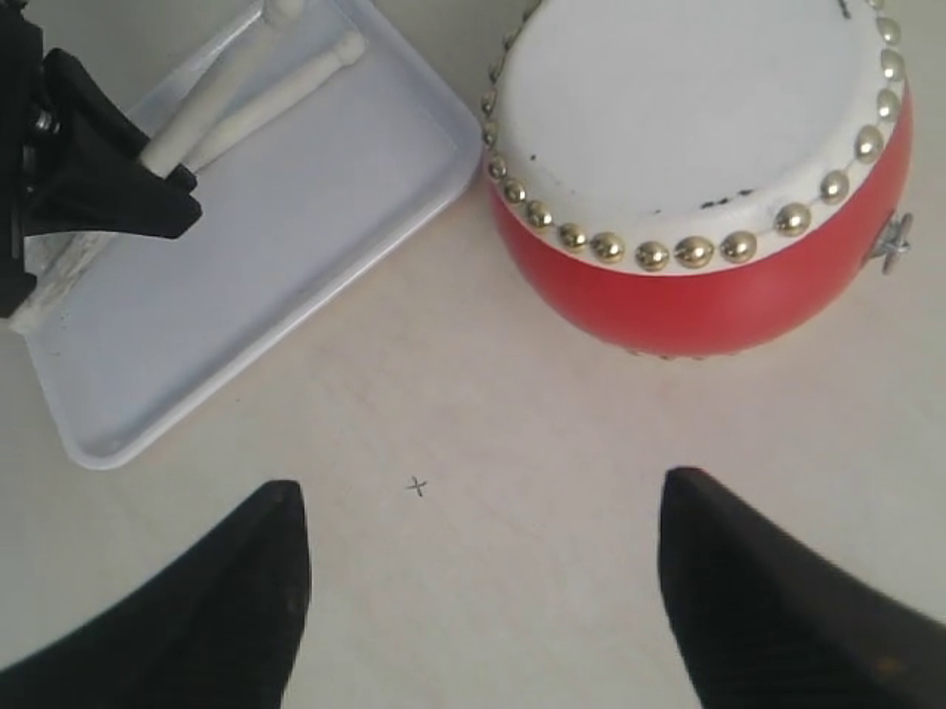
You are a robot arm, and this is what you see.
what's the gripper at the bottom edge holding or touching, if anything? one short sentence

It isn't holding anything; there's only bare tabletop visible between its fingers.

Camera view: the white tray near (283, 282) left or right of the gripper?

left

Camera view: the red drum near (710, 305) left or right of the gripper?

right

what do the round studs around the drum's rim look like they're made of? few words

shiny gold-coloured metal

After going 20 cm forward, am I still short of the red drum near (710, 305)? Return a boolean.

False

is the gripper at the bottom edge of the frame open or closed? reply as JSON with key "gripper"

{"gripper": "open"}

